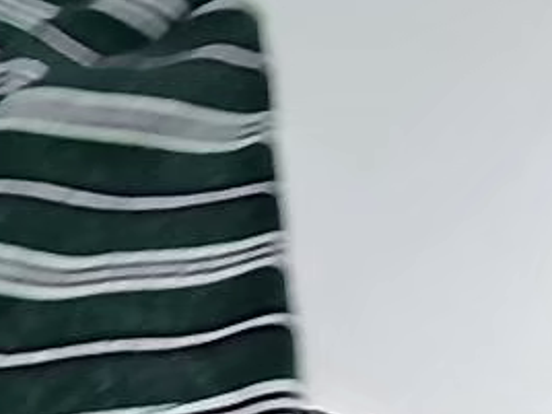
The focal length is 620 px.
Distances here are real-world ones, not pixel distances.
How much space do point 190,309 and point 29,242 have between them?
0.133 feet

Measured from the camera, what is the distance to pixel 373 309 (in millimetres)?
132

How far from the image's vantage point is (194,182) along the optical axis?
14.6cm

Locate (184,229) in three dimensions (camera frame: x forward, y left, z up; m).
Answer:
(0.138, 0.020, -0.005)

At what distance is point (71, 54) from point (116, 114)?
0.034 meters

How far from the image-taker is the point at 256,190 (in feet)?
0.473

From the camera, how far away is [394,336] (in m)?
0.127

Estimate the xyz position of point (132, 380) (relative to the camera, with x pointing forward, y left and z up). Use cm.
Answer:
(11.6, 2.8, -3.3)

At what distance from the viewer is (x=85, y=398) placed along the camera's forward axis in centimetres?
11.5

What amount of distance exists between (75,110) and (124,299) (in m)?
0.058

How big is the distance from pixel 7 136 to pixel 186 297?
6.7 cm

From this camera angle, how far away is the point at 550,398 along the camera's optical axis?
117mm

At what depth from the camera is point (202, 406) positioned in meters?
0.110

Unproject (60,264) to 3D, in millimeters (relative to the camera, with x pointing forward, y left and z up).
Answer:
(133, 46, -12)

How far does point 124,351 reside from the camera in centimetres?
12.0

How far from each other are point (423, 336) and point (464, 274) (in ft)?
0.060

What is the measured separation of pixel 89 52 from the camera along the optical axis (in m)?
0.184
